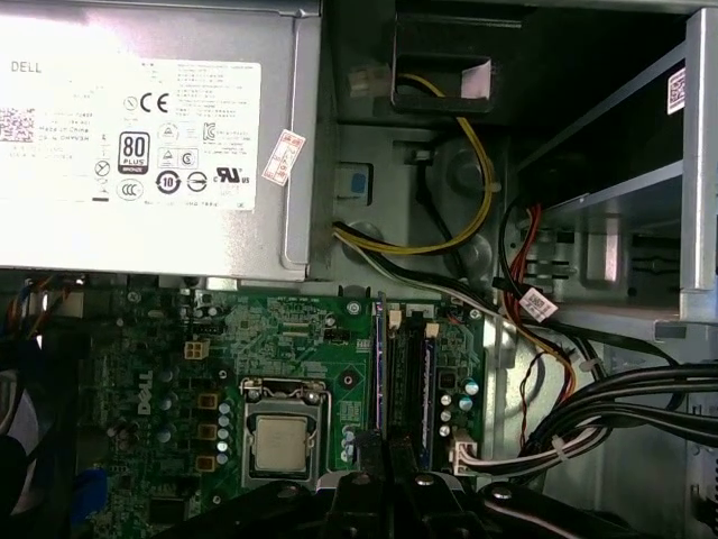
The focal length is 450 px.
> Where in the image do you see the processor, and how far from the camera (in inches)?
(277, 441), 10.2 inches
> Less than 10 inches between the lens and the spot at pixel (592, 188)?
yes
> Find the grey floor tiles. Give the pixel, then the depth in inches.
I can't find the grey floor tiles in this picture.
